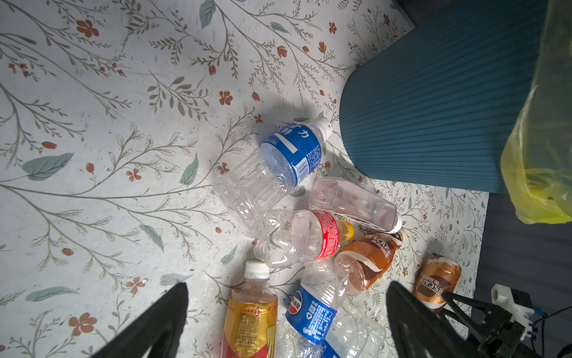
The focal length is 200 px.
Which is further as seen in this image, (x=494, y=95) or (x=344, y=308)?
(x=344, y=308)

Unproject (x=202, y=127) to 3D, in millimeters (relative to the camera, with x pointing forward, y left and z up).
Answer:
(232, 96, 56)

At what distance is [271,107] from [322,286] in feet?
0.753

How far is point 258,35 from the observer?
0.857 feet

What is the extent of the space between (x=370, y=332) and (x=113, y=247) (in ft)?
1.120

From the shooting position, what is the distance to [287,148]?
21.7 cm

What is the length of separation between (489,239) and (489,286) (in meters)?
0.133

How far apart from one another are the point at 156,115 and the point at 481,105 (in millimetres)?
305

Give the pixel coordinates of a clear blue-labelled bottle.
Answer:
(278, 164)

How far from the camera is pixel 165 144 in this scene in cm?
21.4

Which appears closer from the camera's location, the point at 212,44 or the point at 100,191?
the point at 100,191

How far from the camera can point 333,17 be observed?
1.052ft

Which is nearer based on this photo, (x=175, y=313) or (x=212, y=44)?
(x=175, y=313)

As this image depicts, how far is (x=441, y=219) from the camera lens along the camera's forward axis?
1.640 feet

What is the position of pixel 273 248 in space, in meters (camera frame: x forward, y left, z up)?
(0.214, 0.013, -0.068)

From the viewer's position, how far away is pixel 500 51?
15.6cm

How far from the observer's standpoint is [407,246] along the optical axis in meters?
0.432

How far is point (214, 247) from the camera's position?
241 millimetres
